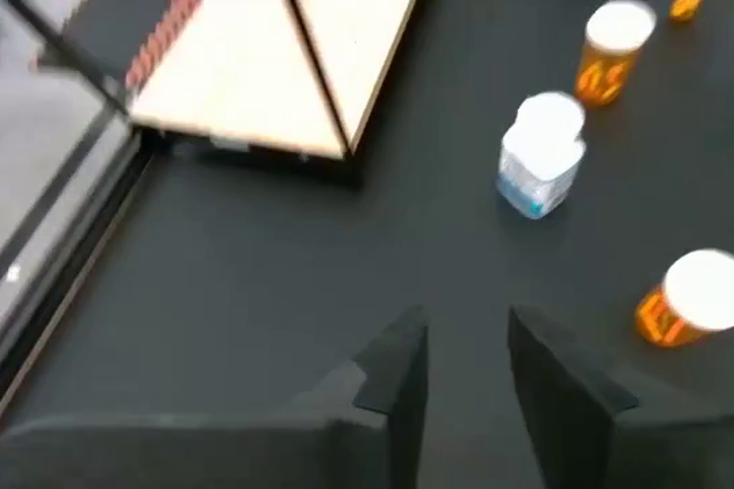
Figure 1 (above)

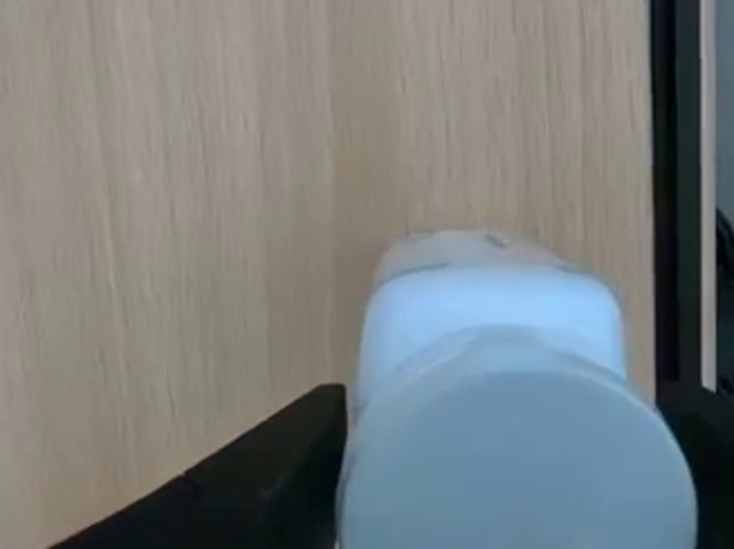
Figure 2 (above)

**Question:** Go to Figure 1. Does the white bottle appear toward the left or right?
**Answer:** right

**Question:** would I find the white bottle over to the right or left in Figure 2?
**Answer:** right

